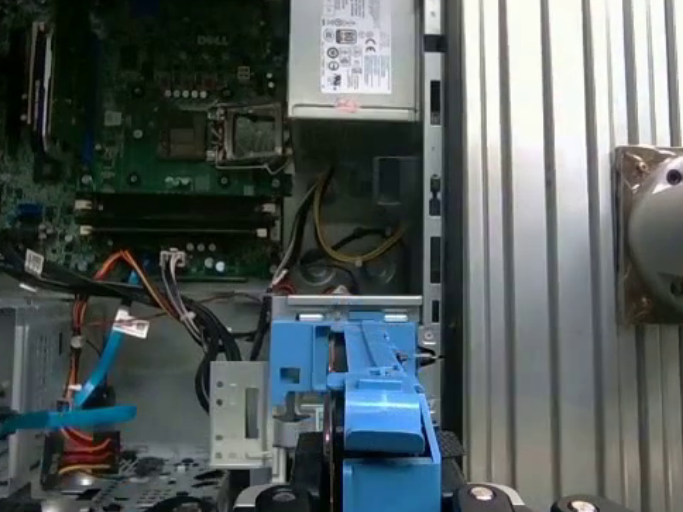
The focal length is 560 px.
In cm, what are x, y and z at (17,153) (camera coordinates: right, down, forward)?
(-26.8, -8.5, 45.6)

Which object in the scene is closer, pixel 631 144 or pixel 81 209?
pixel 81 209

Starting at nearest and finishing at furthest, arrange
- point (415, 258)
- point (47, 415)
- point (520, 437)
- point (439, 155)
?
point (47, 415)
point (439, 155)
point (415, 258)
point (520, 437)

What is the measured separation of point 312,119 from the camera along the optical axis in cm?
33.2

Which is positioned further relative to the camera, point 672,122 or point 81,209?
point 672,122

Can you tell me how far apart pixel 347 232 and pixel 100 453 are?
0.824ft

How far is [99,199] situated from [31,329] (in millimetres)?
143

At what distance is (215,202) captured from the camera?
0.458 metres

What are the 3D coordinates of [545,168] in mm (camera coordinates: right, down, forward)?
(185, -79, 506)

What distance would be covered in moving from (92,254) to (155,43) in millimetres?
186

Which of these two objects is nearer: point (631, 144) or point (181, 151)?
point (181, 151)

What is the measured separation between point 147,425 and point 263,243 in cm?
17.7

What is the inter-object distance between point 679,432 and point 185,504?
0.524 metres

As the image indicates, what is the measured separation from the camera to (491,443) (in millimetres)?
489

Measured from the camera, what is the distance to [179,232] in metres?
0.448

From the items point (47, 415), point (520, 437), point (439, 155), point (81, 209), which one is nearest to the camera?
point (47, 415)

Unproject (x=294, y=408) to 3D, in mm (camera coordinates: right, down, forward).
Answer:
(-27, 86, 319)

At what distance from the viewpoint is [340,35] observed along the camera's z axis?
0.333 meters

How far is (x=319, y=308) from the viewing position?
1.051 ft

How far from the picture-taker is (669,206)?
1.482 ft

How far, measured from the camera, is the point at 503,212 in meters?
0.500

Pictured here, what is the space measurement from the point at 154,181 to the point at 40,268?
0.385 feet

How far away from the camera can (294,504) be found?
0.354 feet
